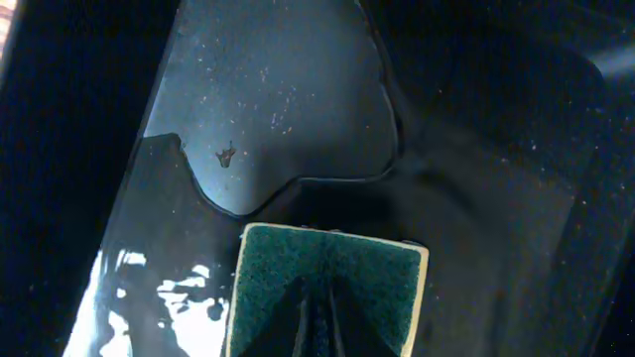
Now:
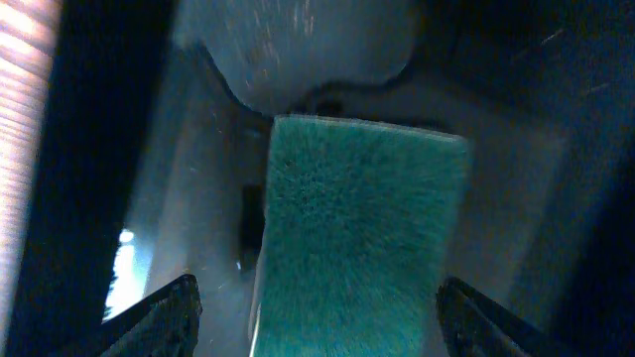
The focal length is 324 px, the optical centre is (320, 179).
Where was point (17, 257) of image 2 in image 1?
out of view
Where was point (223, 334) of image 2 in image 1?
out of view
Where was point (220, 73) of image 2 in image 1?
[190, 173]
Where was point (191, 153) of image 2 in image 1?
[152, 256]
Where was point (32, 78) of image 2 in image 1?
out of view
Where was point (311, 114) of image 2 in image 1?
[281, 224]
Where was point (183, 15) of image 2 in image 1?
[154, 111]
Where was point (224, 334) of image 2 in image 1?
out of view
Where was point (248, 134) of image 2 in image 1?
[216, 239]
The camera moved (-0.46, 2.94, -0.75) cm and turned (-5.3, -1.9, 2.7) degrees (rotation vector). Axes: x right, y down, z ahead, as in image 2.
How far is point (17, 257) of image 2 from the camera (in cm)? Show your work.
Match in image 1: out of view, so can't triangulate
Depth by eye ≈ 13.2 cm
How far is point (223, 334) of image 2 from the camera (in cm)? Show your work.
Match in image 1: out of view, so can't triangulate
Depth by eye ≈ 13.5 cm
